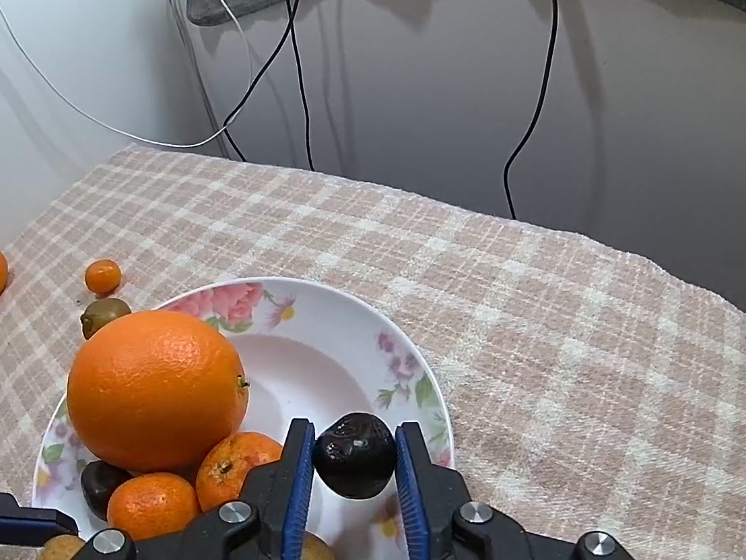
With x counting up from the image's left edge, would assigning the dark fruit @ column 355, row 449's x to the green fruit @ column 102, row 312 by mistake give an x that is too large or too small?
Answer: Too large.
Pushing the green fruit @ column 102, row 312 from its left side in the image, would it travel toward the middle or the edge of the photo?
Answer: The middle.
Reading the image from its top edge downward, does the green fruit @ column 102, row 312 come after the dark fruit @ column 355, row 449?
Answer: No.
